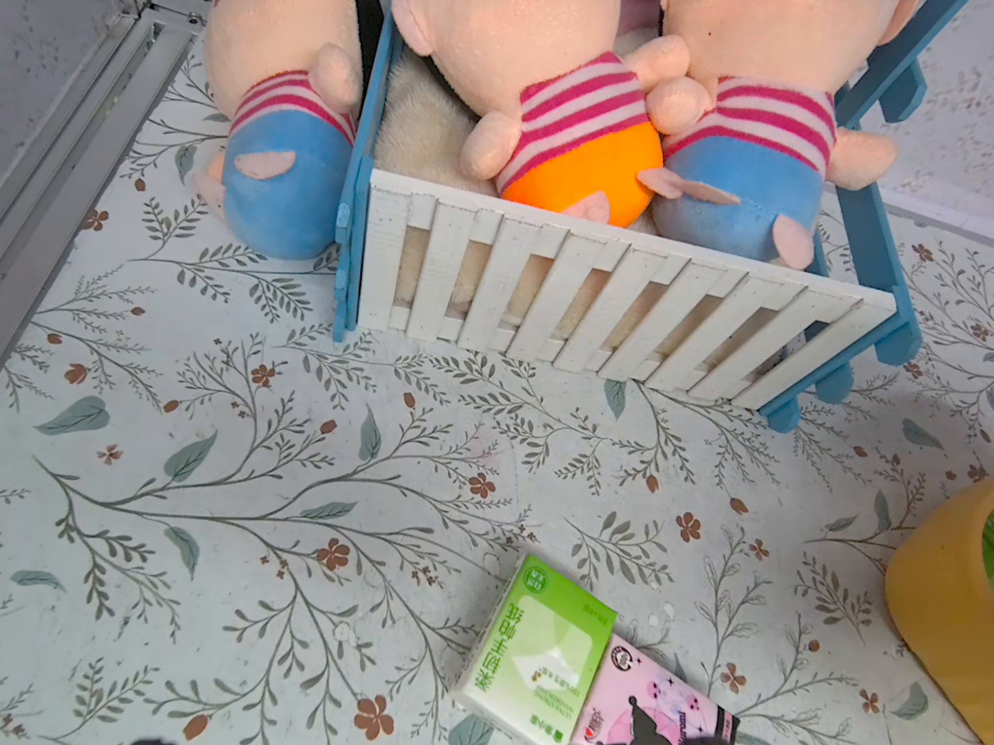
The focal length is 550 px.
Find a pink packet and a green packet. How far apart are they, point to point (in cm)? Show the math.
Pink packet: at (648, 711), depth: about 25.6 cm
Green packet: at (538, 653), depth: about 25.7 cm
Difference across the image: about 5.6 cm
Depth difference = 25.7 - 25.6 = 0.1 cm
Straight-line distance = sqrt(difference across the image^2 + depth difference^2) = sqrt(5.6^2 + 0.1^2) = 5.6 cm
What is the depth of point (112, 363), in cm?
30.0
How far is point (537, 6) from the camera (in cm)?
25.9
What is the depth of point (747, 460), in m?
0.343
